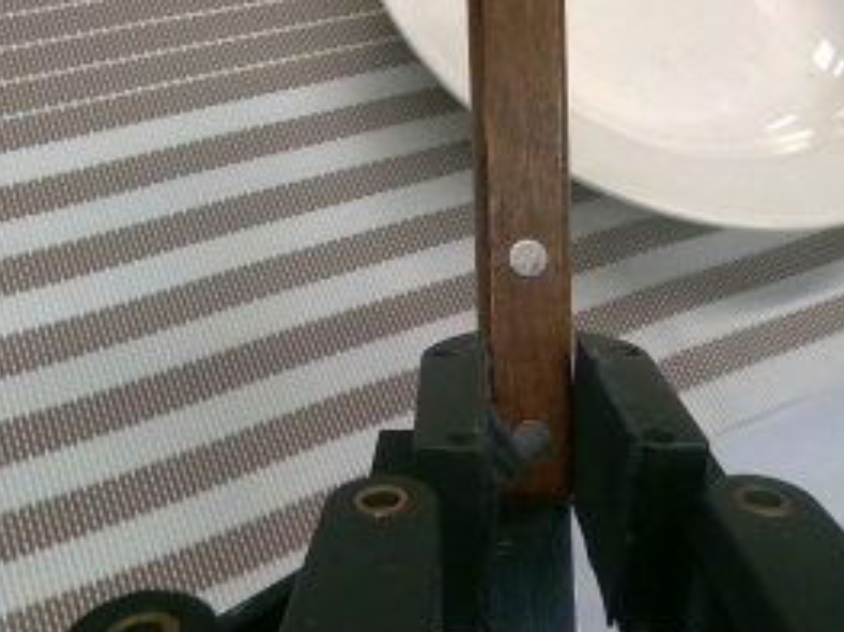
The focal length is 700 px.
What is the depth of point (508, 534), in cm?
9.8
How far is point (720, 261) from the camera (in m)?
0.222
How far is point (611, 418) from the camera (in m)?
0.082
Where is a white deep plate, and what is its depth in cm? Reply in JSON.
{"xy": [771, 113], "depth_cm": 23.5}
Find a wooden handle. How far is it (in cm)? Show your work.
Location: (518, 72)
Edges: (476, 251), (565, 248)
Apparent size = sqrt((565 - 476)**2 + (251 - 248)**2) = 89 px
Actual size ~ 1.3 cm
Distance from the camera = focal length * actual size / apparent size = 700 * 1.3 / 89 = 10.2 cm
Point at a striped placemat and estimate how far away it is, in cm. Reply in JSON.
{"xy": [178, 168], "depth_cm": 20.2}
